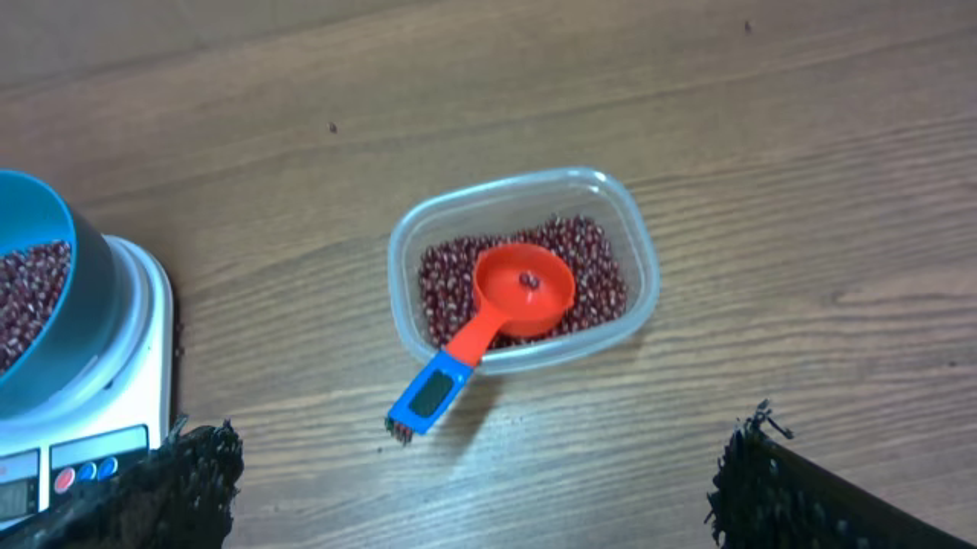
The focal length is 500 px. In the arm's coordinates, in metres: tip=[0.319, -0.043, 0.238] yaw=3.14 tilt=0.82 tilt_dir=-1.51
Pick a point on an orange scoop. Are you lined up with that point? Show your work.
Orange scoop: at (524, 284)
Spot straight below the gripper: (509, 470)
Gap right in the picture ≈ 0.013 m
Gap up in the picture ≈ 0.119 m
Picture right, in the arm's axes = (cos(yaw), sin(yaw)) = (cos(3.14), sin(3.14)) = (-1.000, 0.002)
Picture up, in the arm's axes = (-sin(yaw), cos(yaw)) = (-0.002, -1.000)
Move = gap right · picture right + gap up · picture up = 0.013 · (-1.000, 0.002) + 0.119 · (-0.002, -1.000) = (-0.013, -0.119) m
New position = tip + move = (0.319, -0.043) + (-0.013, -0.119) = (0.306, -0.162) m
Distance to move = √((-0.013)² + (-0.119)²) = 0.120 m
Lined up (within 0.02 m)? 0.120 ≥ 0.02, so no
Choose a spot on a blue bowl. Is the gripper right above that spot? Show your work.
Blue bowl: at (38, 218)
Spot straight below the gripper: (509, 470)
Gap right in the picture ≈ -0.333 m
Gap up in the picture ≈ 0.163 m
Picture right, in the arm's axes = (cos(yaw), sin(yaw)) = (cos(3.14), sin(3.14)) = (-1.000, 0.002)
Picture up, in the arm's axes = (-sin(yaw), cos(yaw)) = (-0.002, -1.000)
Move = gap right · picture right + gap up · picture up = -0.333 · (-1.000, 0.002) + 0.163 · (-0.002, -1.000) = (0.333, -0.164) m
New position = tip + move = (0.319, -0.043) + (0.333, -0.164) = (0.652, -0.207) m
Distance to move = √(0.333² + (-0.164)²) = 0.371 m
Lined up (within 0.02 m)? 0.371 ≥ 0.02, so no
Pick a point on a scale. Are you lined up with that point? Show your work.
Scale: at (86, 435)
Spot straight below the gripper: (509, 470)
Gap right in the picture ≈ -0.286 m
Gap up in the picture ≈ 0.019 m
Picture right, in the arm's axes = (cos(yaw), sin(yaw)) = (cos(3.14), sin(3.14)) = (-1.000, 0.002)
Picture up, in the arm's axes = (-sin(yaw), cos(yaw)) = (-0.002, -1.000)
Move = gap right · picture right + gap up · picture up = -0.286 · (-1.000, 0.002) + 0.019 · (-0.002, -1.000) = (0.286, -0.020) m
New position = tip + move = (0.319, -0.043) + (0.286, -0.020) = (0.605, -0.063) m
Distance to move = √(0.286² + (-0.020)²) = 0.287 m
Lined up (within 0.02 m)? 0.287 ≥ 0.02, so no
